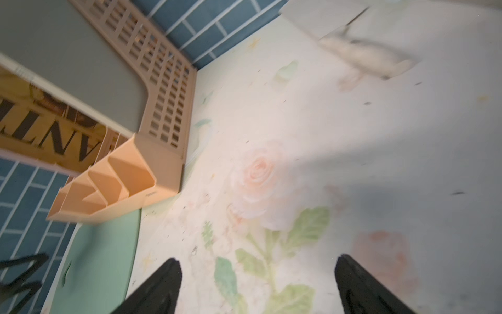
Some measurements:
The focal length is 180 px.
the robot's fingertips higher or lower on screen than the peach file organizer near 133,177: Lower.
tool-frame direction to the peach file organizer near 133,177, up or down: Down.
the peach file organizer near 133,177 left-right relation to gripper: Left.
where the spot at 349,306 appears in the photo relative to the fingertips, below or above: Below.
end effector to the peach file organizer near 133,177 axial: 216 mm.
